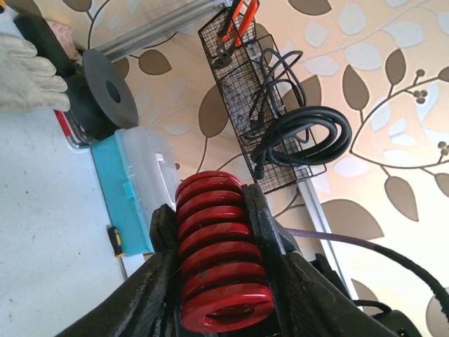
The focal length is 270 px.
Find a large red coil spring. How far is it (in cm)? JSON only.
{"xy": [226, 296], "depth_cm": 7.5}
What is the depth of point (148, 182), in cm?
55.3
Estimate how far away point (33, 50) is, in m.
0.48
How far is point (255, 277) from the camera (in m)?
0.08
